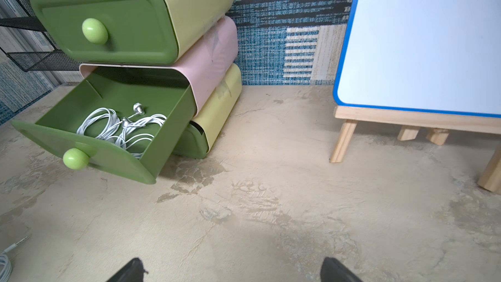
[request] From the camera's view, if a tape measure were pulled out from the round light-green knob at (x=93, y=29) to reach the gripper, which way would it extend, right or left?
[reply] right
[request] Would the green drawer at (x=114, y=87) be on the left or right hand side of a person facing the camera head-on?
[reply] right
